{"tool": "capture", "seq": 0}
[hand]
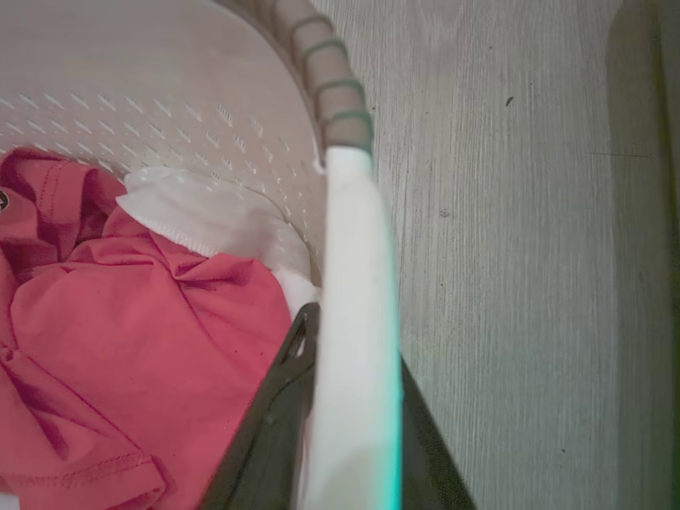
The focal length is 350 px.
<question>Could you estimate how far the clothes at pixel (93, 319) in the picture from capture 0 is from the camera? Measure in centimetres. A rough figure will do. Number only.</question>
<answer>15</answer>
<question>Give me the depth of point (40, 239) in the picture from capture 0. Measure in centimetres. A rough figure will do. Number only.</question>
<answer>17</answer>
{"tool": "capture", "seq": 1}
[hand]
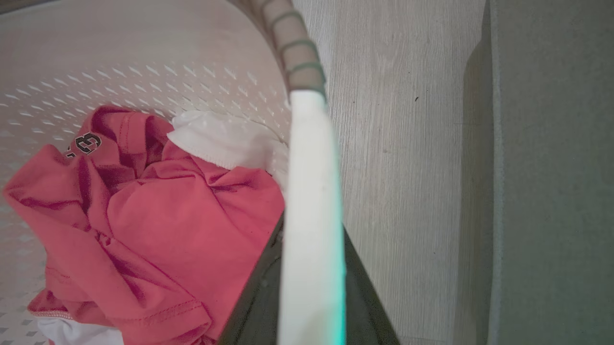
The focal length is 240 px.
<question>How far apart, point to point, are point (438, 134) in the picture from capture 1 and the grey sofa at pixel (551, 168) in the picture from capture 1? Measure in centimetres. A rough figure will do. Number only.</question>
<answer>21</answer>
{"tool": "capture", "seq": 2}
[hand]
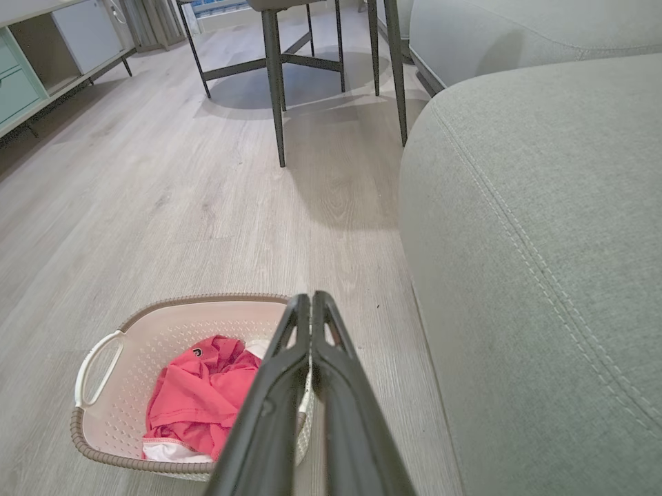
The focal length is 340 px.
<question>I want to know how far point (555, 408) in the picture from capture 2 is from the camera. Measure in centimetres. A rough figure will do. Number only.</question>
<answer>22</answer>
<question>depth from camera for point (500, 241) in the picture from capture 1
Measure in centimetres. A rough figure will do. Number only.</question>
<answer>20</answer>
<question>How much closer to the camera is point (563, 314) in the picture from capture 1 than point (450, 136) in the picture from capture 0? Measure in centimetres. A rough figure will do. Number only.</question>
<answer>10</answer>
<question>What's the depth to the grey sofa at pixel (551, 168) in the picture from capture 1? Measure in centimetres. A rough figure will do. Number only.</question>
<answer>16</answer>
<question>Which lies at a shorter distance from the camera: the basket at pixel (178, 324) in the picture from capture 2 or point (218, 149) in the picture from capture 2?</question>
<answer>basket at pixel (178, 324) in the picture from capture 2</answer>
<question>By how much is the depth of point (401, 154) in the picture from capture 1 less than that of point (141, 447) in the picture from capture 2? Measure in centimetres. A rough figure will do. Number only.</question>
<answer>9</answer>
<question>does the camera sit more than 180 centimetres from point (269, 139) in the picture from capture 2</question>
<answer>No.</answer>
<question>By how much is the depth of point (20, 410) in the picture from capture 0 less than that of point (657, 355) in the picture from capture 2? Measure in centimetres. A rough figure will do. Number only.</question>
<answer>5</answer>
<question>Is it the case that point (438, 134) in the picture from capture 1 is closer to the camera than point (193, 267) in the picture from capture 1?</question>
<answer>No.</answer>
